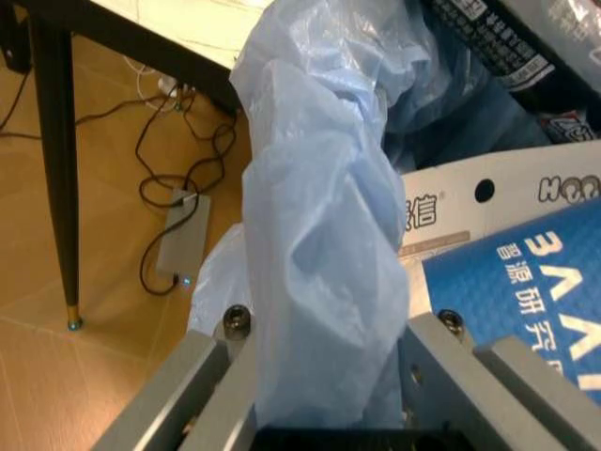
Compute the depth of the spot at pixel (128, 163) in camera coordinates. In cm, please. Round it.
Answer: 113 centimetres
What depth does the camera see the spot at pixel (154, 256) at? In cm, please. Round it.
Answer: 101 centimetres
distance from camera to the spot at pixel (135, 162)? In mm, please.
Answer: 1140 millimetres
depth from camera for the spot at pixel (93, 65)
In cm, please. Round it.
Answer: 127 centimetres
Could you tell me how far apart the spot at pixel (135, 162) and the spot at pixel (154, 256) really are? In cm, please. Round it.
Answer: 32 centimetres
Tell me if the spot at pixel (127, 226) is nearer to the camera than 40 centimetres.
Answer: no
